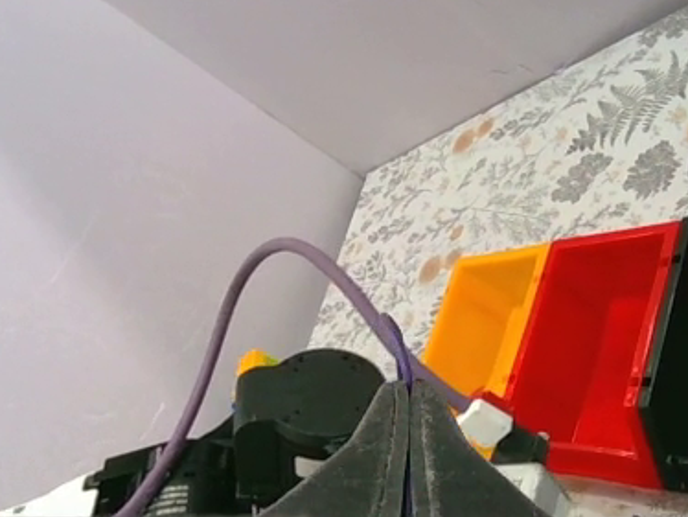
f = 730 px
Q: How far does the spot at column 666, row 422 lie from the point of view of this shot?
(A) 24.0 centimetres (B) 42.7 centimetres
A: (B) 42.7 centimetres
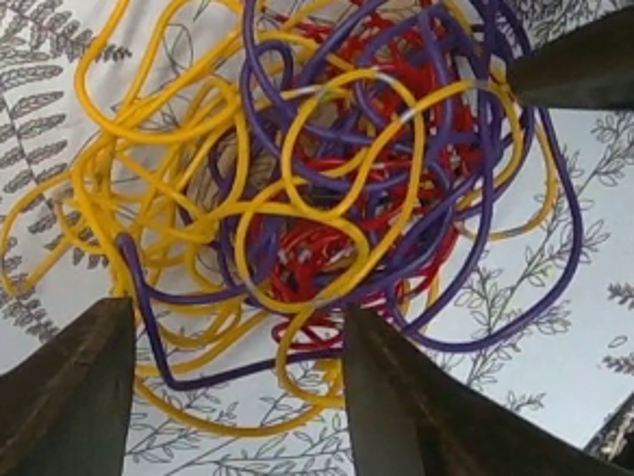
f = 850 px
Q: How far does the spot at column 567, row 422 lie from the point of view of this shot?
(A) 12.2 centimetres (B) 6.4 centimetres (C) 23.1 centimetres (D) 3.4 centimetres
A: (C) 23.1 centimetres
